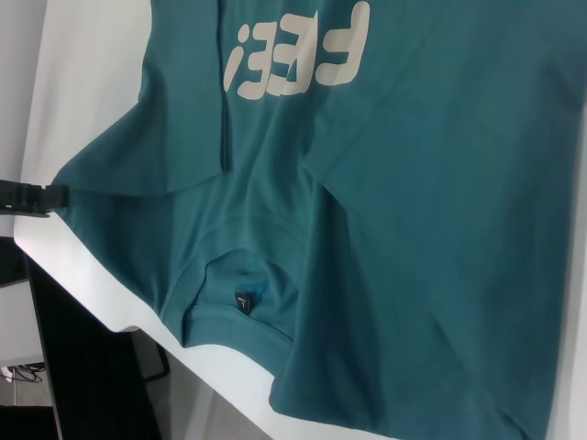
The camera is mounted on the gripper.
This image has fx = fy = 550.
The distance between the lens and point (275,208) is 37.8 centimeters.
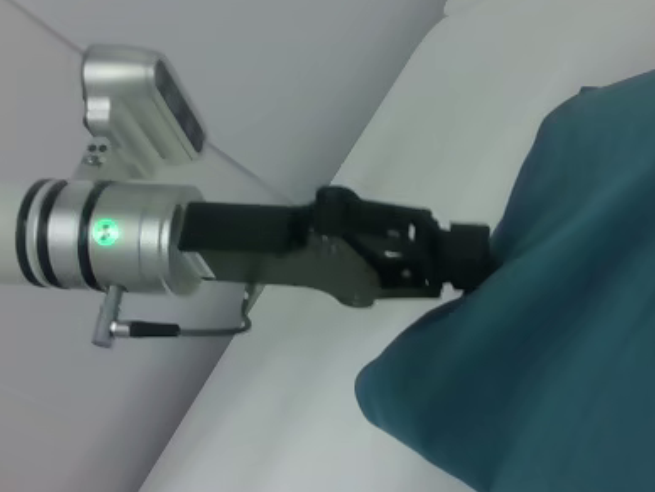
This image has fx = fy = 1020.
The distance between the lens and point (206,16) is 91.9 centimeters.
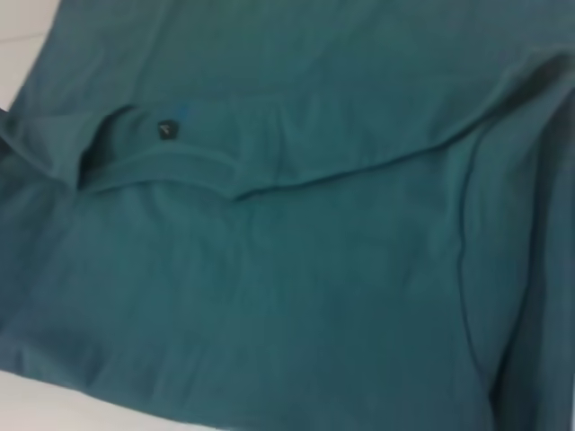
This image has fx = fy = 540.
The distance between the lens and point (497,340) is 24.3 centimeters.
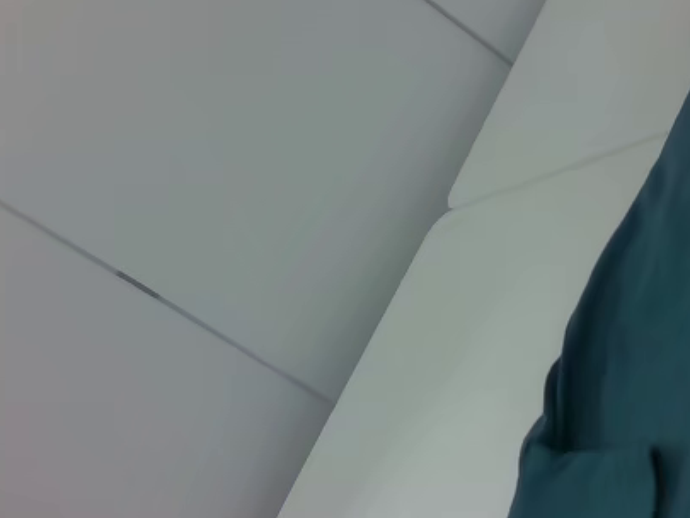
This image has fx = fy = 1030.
The distance between the lens and point (680,396) is 50.1 centimeters.
